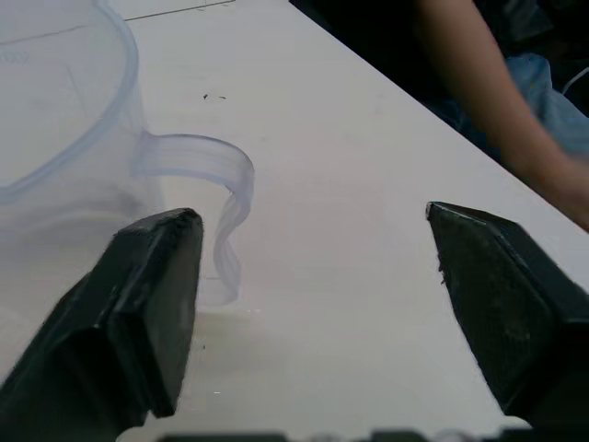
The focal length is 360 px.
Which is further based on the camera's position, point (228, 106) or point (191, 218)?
point (228, 106)

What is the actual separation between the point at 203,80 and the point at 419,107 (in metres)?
0.154

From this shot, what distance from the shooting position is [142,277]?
0.200 feet

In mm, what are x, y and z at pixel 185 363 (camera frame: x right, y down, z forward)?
(-24, 31, 77)

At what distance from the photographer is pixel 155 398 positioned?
0.214 ft

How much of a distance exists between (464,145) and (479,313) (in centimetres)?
19.1

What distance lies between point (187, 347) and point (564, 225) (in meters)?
0.221

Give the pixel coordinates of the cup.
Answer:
(63,139)

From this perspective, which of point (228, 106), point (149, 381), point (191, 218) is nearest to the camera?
point (149, 381)

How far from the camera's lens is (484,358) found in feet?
0.241

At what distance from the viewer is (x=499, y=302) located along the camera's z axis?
6.8cm

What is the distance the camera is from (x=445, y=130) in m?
0.248

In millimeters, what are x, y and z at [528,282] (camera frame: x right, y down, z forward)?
(40, 11, 61)

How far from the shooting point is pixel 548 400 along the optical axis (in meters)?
0.061

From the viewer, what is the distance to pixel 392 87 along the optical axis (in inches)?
10.79

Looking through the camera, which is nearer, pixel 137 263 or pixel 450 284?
pixel 137 263

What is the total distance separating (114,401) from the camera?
61mm

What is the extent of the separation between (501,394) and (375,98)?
22.9 centimetres
